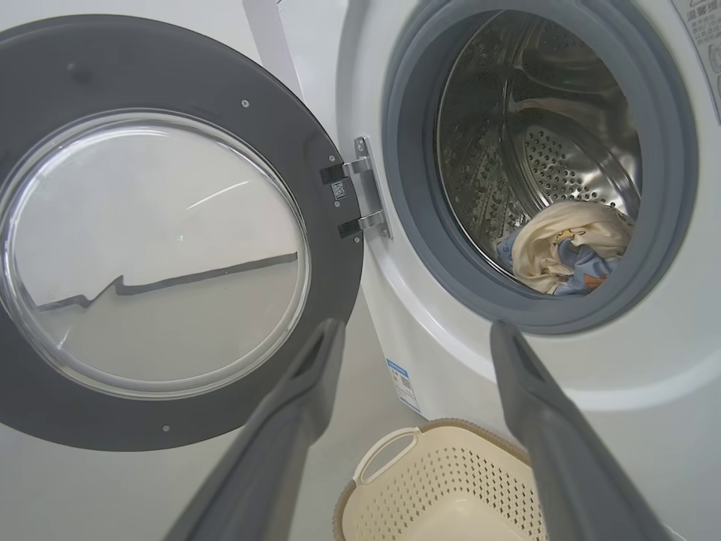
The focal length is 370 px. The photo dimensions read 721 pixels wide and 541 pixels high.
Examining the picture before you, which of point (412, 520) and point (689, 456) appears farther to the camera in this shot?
point (412, 520)

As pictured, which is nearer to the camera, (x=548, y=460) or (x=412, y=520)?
(x=548, y=460)

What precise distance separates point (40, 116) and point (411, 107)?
393mm

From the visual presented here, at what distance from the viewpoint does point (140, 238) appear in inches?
17.91

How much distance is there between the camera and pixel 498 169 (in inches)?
28.45

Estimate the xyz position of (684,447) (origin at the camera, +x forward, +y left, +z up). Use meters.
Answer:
(0.263, -0.271, -0.148)

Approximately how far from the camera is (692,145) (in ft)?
0.685

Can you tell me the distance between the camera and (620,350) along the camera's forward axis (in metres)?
0.303

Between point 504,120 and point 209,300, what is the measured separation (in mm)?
614

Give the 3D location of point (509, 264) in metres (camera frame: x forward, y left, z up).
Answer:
(0.467, -0.194, 0.009)

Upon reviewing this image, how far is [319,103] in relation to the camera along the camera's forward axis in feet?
1.700

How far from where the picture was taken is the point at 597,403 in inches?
12.98

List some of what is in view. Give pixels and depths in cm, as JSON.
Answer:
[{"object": "metal hinge", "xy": [366, 200], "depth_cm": 53.2}, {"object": "steel drum", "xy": [550, 151], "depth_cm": 66.7}]

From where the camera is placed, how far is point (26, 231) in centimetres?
43.3

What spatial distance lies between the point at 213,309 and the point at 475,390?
14.47 inches

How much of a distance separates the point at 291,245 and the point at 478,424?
1.239 feet

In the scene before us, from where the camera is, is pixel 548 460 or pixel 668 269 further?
pixel 668 269

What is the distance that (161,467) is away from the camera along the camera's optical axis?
800 mm
